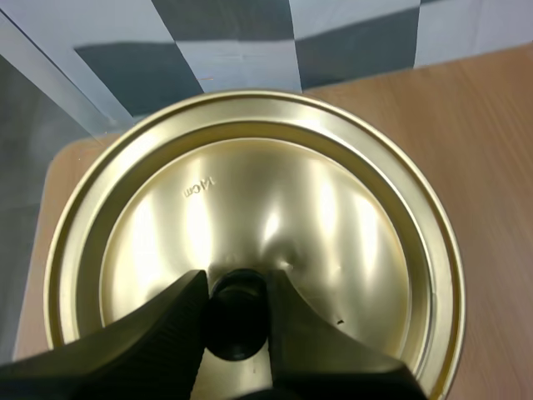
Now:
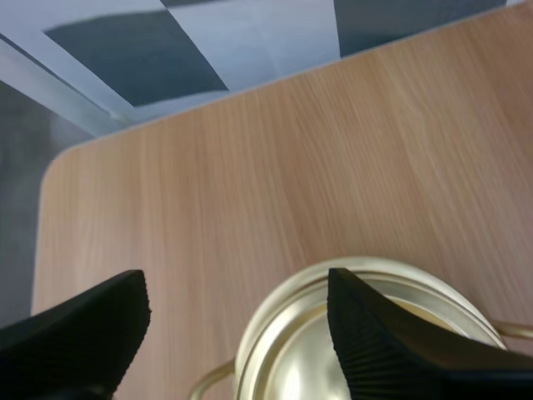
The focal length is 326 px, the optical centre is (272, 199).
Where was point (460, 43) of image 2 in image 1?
[383, 88]
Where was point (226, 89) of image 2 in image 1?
hidden
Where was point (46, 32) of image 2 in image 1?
[76, 49]
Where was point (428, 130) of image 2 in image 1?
hidden
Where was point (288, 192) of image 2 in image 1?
hidden
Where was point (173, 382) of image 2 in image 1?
hidden
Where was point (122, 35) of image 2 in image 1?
[135, 57]
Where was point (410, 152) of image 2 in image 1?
hidden
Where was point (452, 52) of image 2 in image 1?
[378, 94]
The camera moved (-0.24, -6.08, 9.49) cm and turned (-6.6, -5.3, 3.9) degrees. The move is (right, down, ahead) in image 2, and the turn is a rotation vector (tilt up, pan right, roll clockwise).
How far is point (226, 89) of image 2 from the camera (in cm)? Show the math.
Same point in image 1: hidden, so can't triangulate
Depth ~ 41.9 cm
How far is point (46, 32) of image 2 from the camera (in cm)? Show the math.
Same point in image 1: (76, 49)
Lens distortion: small
With the camera's turn undone = (76, 49) rotated by (6.6, 5.3, -3.9) degrees = (94, 23)
Shift in x = 94 - 46 = 48 px
Pixels from centre = 94 - 272 = -178 px
Depth = (focal length * move right - pixels from centre * move ahead) / shift = (326 * (-0.24) - (-178) * 9.49) / 48 = (-78.24 - (-1689.22)) / 48 = 1610.98 / 48 = 33.6 cm
